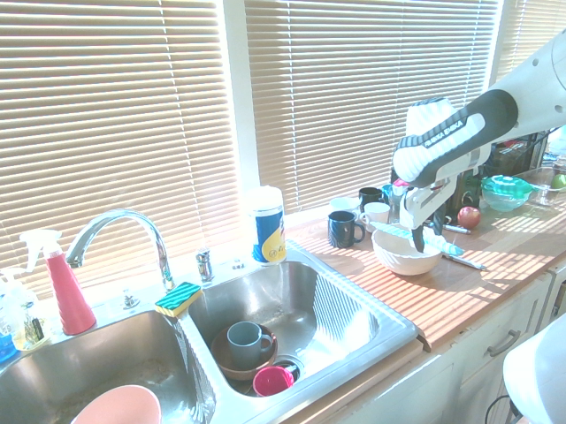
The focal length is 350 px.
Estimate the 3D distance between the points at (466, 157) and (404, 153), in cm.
10.8
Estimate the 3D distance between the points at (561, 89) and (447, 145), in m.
0.152
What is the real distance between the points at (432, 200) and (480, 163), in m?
0.155
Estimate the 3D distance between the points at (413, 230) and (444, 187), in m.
0.123
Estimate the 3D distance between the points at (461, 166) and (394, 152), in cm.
11.6
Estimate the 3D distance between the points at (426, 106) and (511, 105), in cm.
24.0
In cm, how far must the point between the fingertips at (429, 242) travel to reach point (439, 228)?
4.5
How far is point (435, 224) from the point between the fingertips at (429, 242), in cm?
4.9
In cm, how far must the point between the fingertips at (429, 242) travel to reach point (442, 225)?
5.3
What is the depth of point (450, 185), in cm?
81.7
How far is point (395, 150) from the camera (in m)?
0.634
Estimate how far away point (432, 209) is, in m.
0.782
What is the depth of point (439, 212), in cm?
84.0
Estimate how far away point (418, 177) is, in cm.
60.2
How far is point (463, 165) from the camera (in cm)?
61.5
